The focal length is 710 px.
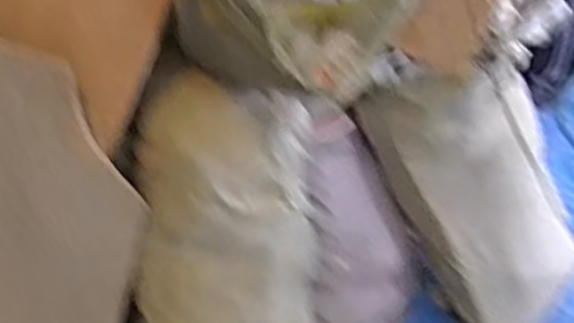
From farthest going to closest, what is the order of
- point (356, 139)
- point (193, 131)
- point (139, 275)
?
point (356, 139), point (139, 275), point (193, 131)

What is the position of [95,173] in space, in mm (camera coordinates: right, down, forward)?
(-366, 24, 1330)

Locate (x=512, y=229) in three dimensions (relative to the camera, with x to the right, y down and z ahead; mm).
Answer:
(494, 151, 1759)

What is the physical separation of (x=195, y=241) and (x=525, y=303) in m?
0.94

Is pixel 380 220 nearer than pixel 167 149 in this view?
No

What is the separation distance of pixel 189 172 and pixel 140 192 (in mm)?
139

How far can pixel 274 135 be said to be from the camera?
1285mm

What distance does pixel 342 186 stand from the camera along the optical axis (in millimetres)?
1656

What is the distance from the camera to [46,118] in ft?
4.29

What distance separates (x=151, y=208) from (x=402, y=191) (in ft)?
2.04

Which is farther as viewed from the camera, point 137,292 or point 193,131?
point 137,292

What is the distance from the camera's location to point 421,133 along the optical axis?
5.083 ft

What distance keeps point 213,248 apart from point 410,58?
595mm

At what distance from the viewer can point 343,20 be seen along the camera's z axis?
1.01 metres

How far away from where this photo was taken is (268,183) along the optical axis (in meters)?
1.27

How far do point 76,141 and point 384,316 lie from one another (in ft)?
2.88

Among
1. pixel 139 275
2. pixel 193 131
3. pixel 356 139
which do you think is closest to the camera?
pixel 193 131

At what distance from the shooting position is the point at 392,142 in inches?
63.20

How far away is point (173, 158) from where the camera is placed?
127.3cm

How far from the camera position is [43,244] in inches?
55.45

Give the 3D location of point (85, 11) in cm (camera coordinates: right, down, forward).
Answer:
(-38.1, -28.7, 130.6)

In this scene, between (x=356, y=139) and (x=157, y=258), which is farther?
(x=356, y=139)

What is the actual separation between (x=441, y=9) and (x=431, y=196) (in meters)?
0.41
